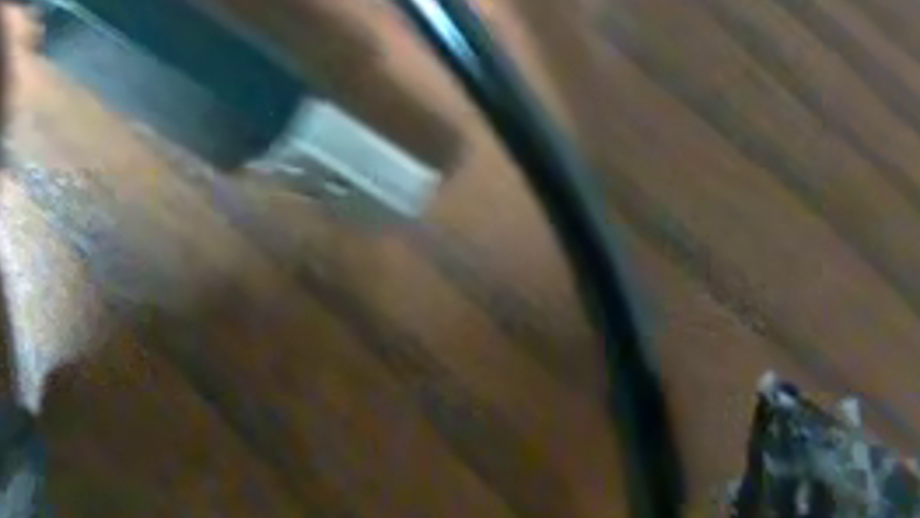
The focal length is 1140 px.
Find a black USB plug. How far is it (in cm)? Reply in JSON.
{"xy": [145, 43], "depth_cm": 8.8}
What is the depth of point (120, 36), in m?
0.088
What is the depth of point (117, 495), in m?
0.097
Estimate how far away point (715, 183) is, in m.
0.106
